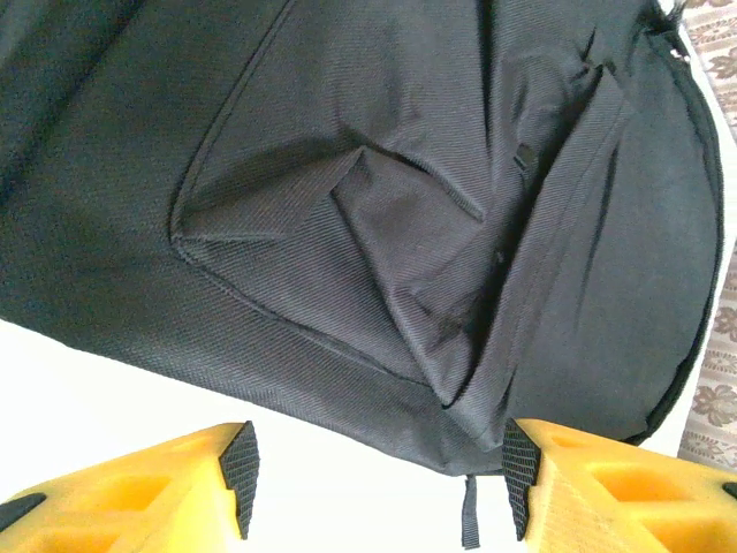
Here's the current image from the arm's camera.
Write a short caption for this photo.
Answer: Yellow gripper over dark fabric item
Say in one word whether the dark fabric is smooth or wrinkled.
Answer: Wrinkled
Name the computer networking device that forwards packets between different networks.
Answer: A router
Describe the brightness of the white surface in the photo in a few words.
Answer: Very bright, overexposed
The bag near x=381, y=197: nearer than 200mm to the end effector's fingertips? Return a boolean.
Answer: true
